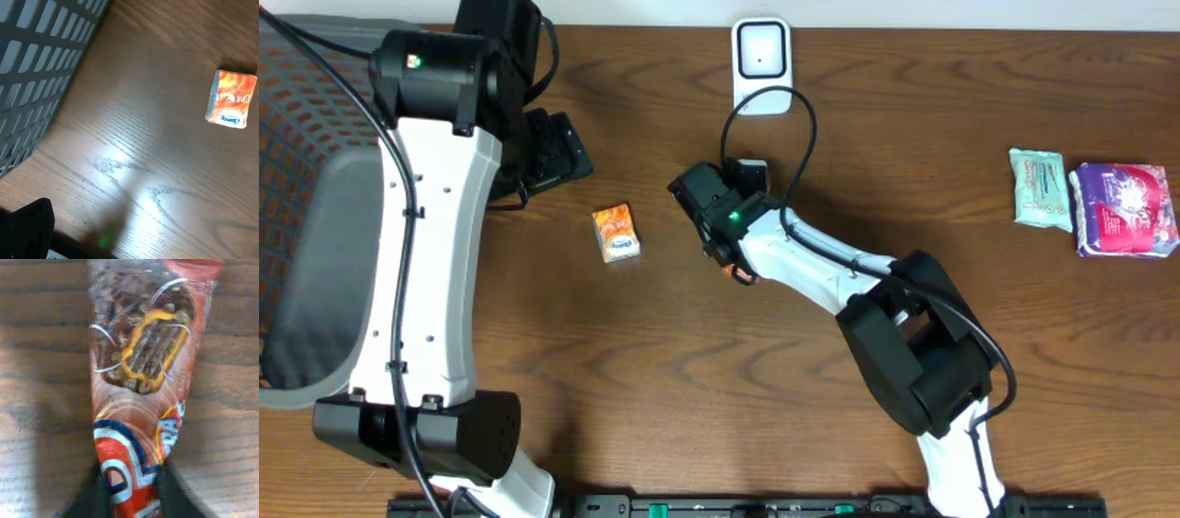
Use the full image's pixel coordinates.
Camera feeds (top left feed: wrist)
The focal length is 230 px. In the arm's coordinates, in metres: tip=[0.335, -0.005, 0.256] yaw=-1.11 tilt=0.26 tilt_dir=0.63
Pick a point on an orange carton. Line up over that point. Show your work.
Orange carton: pixel (231, 98)
Spot straight below the gripper: (170, 116)
Offset right in the picture ≈ 0.084 m
Offset up in the picture ≈ 0.031 m
Picture right, in the arm's axes = (cos(yaw), sin(yaw)) = (cos(-1.11), sin(-1.11)) = (0.445, -0.896)
Picture up, in the arm's axes = (-sin(yaw), cos(yaw)) = (0.896, 0.445)
Move = offset right × picture right + offset up × picture up = 0.084 × (0.445, -0.896) + 0.031 × (0.896, 0.445) = (0.065, -0.061) m
Target = tip + move = (0.335, -0.005) + (0.065, -0.061) = (0.400, -0.066) m
Distance to move = √(0.065² + (-0.061)²) = 0.089 m
Lined up already (within 0.02 m)? 0.089 ≥ 0.02, so no
